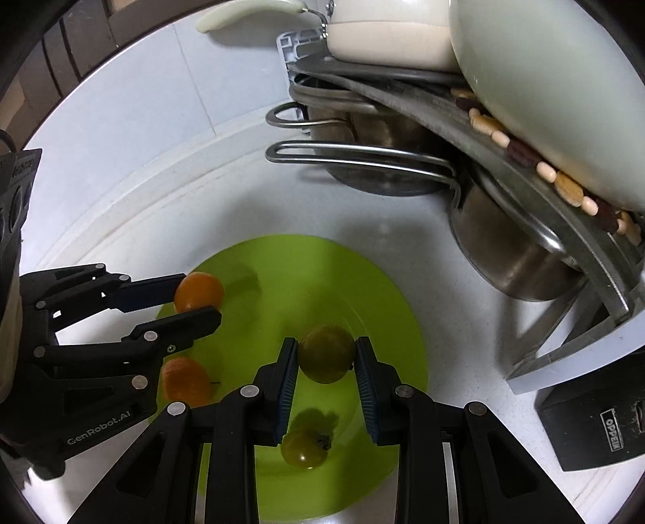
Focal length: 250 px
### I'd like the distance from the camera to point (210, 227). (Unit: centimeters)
25.8 centimeters.

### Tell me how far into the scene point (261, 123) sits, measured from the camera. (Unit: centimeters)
30.0 centimeters.

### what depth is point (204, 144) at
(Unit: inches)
11.4 inches.

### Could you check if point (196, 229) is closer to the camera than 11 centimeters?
No.

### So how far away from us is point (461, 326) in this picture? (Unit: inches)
6.6 inches.

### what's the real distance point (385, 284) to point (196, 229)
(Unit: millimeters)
221 millimeters.

